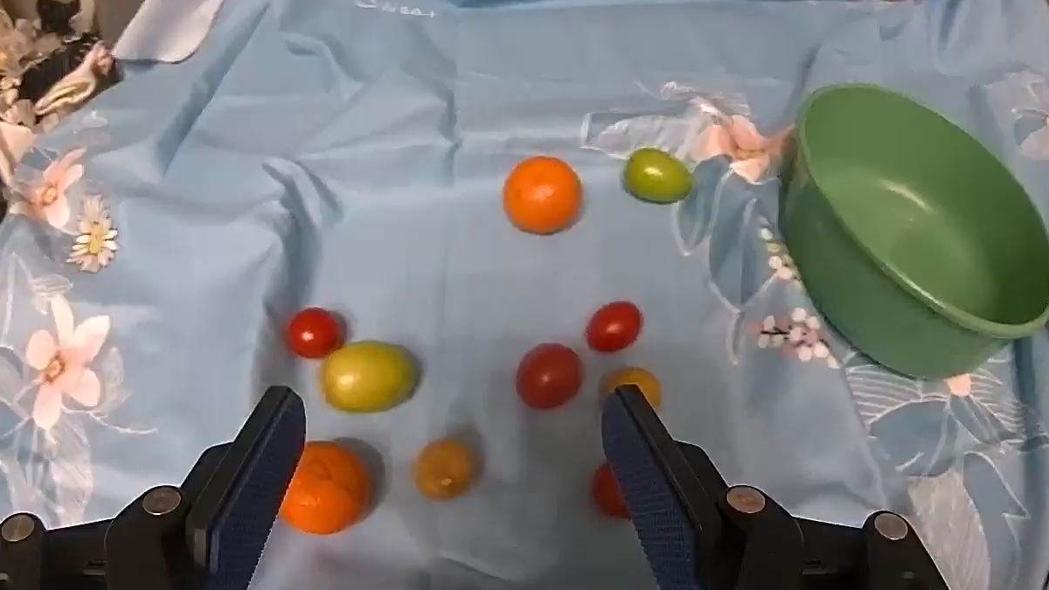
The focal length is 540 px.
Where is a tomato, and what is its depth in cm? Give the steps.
Location: (550, 370)
Opposite edges: (516, 376), (582, 376)
Size in pixels = 582 - 516 = 66 px
Real size ~ 3.1 cm
Distance = focal length * real size / size in pixels = 540 * 3.1 / 66 = 25.4 cm
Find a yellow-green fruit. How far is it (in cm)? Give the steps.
Location: (365, 373)
Opposite edges: (320, 376), (416, 376)
Size in pixels = 416 - 320 = 96 px
Real size ~ 4.6 cm
Distance = focal length * real size / size in pixels = 540 * 4.6 / 96 = 25.9 cm
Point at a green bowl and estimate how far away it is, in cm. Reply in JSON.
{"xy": [914, 239], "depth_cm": 28.2}
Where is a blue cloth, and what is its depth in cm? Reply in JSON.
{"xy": [331, 136], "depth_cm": 36.2}
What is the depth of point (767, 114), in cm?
37.8
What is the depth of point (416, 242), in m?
0.328
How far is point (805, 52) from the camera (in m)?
0.438
